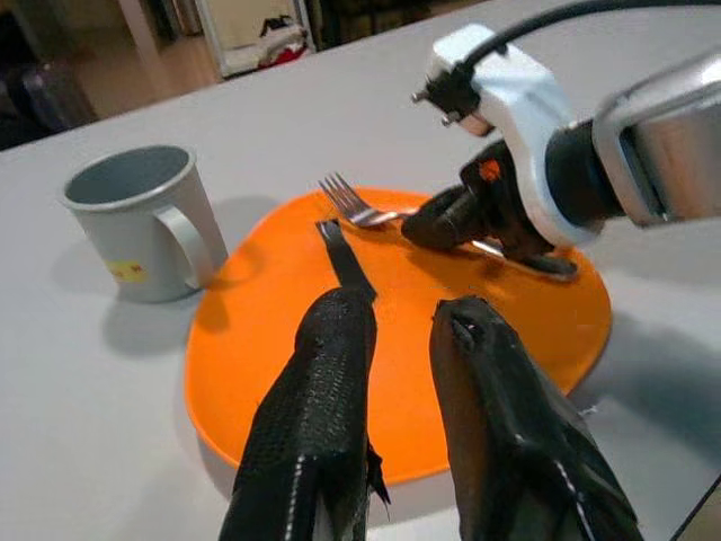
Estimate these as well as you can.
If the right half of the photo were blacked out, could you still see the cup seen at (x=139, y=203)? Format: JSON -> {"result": "yes"}
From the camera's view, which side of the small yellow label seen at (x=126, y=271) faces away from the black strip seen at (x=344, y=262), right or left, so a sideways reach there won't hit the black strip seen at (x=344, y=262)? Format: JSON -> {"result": "left"}
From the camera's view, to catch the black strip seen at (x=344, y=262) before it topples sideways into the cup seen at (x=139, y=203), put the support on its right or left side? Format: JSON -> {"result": "left"}
